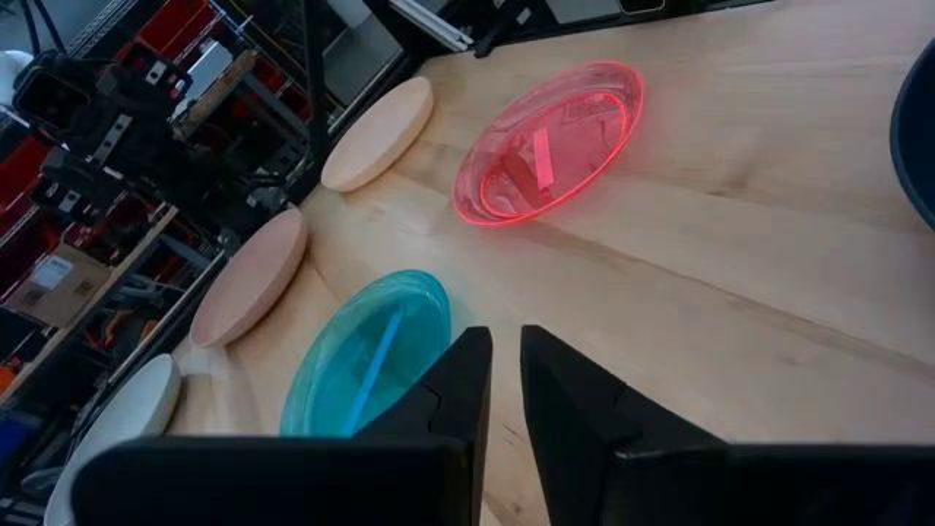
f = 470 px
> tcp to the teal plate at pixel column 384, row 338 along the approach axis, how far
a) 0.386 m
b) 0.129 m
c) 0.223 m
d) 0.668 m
c)
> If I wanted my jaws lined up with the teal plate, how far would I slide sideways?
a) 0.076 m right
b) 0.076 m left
b)
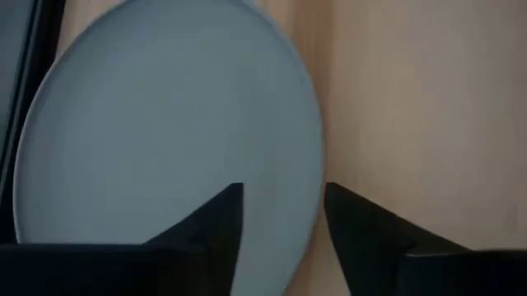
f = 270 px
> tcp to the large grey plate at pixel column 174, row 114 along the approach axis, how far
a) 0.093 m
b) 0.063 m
a)
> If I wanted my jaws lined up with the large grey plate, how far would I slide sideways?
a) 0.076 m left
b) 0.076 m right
a)
